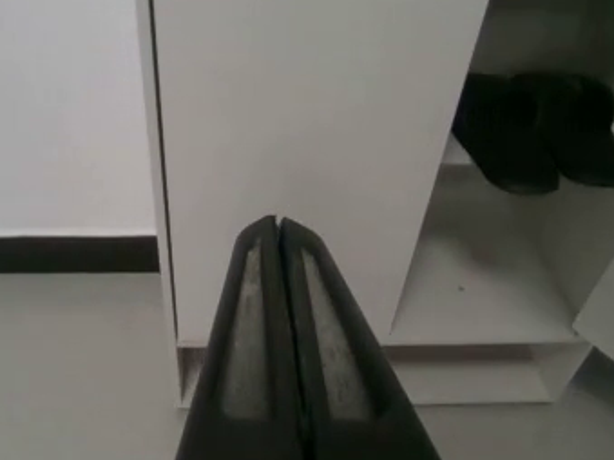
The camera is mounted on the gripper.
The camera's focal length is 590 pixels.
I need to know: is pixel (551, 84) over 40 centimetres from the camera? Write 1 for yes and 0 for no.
1

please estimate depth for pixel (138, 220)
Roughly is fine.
78 centimetres.

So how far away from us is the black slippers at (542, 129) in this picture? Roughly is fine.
58 centimetres.

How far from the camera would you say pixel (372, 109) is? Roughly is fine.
44 centimetres.

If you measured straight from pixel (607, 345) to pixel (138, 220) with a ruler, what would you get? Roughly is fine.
56 centimetres.

